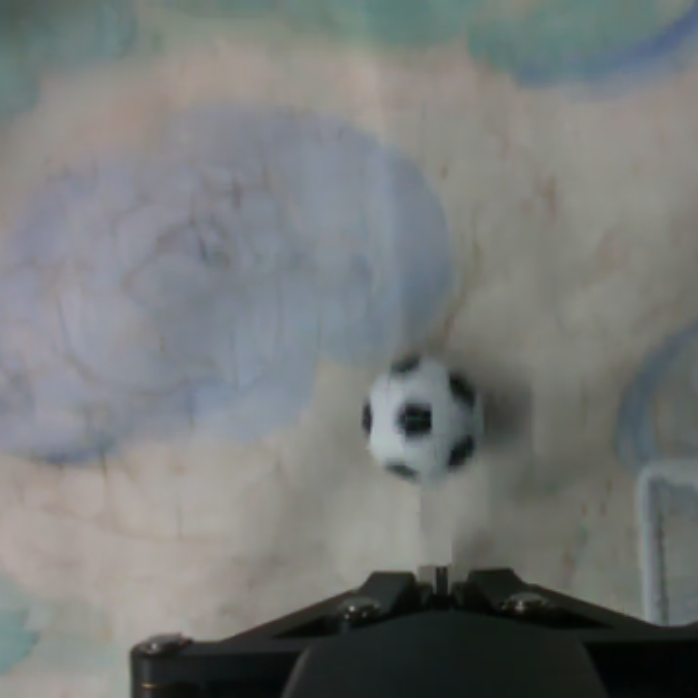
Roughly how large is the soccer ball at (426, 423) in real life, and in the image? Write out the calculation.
True size: about 3.8 cm
Edges: (369, 394), (476, 448)
Size in pixels = sqrt((476 - 369)^2 + (448 - 394)^2) = 120 px
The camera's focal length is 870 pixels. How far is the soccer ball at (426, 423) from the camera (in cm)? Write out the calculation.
Depth = focal length * true size / size in pixels = 870 * 3.8 / 120 = 27.6 cm
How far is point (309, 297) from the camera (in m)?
0.290
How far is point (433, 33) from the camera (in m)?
0.280
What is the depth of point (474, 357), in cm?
28.7
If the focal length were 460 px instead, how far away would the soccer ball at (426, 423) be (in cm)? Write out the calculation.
Depth = focal length * true size / size in pixels = 460 * 3.8 / 120 = 14.6 cm
